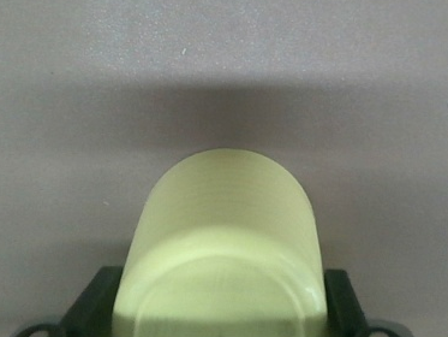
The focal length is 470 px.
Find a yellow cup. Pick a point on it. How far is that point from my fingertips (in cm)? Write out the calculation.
Where the fingertips would meet: pixel (227, 290), depth ≈ 16.4 cm
Yellow cup: pixel (221, 306), depth ≈ 12.1 cm
Forward = object depth − fingertip depth = 12.1 − 16.4 = -4.3 cm
Right of the fingertips ≈ 0.1 cm
Down from the fingertips ≈ -1.2 cm
Total distance = √(forward² + right² + down²) = √((-4.3)² + 0.1² + (-1.2)²) = 4.5 cm
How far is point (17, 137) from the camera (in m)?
0.19
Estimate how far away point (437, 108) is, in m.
0.20
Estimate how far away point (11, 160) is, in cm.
19.4
